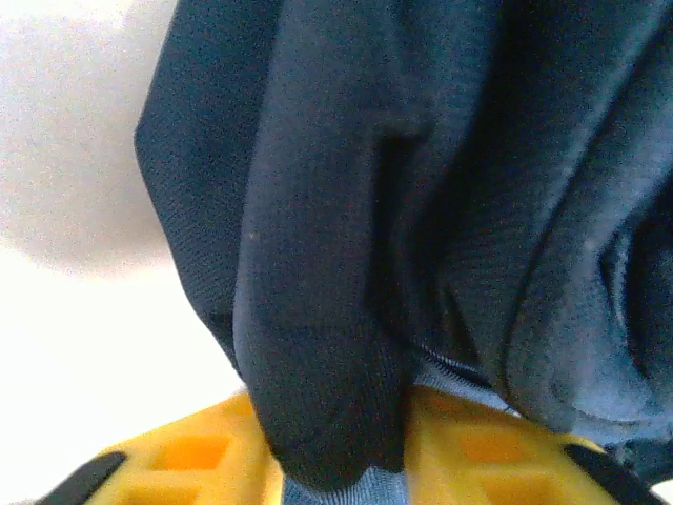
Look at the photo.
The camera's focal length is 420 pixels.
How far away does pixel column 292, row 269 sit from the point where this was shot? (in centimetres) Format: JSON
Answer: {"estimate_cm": 6.8}
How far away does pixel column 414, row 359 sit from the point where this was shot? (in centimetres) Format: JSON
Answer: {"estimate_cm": 8.0}
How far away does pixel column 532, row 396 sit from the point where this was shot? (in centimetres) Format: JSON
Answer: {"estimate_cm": 6.5}
